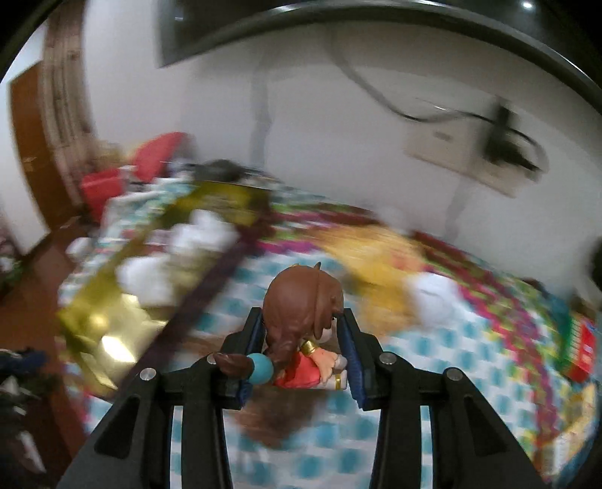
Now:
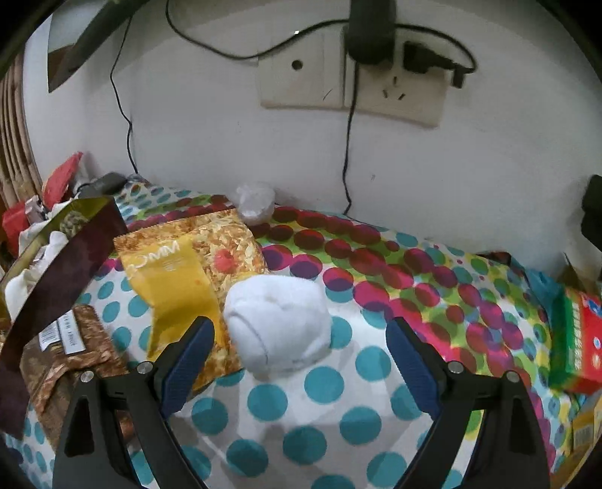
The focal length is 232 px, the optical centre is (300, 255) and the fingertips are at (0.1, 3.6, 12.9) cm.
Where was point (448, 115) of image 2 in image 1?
[522, 191]
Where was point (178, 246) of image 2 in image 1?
[374, 247]
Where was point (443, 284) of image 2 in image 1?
[501, 294]
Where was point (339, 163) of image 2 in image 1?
[448, 204]
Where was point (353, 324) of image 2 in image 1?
[459, 308]
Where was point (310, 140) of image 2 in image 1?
[435, 186]
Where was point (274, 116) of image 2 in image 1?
[410, 161]
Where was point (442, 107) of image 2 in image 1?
[519, 186]
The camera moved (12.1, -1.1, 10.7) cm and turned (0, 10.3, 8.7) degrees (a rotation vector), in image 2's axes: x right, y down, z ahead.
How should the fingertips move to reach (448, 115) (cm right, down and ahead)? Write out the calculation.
Match in image 1: (522, 191)
Lens distortion: too large to triangulate
Depth: about 14.1 cm
Right of the camera: about 12.7 cm
Down from the camera: about -12.0 cm
Offset = (right, down, depth) - fingertips = (12.7, -12.0, 14.1) - (0.1, 3.6, 12.9) = (12.6, -15.6, 1.2) cm
If I closed now, would that point be between the fingertips? no
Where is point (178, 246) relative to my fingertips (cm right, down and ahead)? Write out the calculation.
Match in image 1: (374, 247)
Lens distortion: too large to triangulate
Depth: about 14.1 cm
Right of the camera: about -8.2 cm
Down from the camera: about -0.6 cm
Offset = (right, down, depth) - fingertips = (-8.2, -0.6, 14.1) - (0.1, 3.6, 12.9) = (-8.3, -4.2, 1.2) cm
If I closed now, would that point be between the fingertips? no
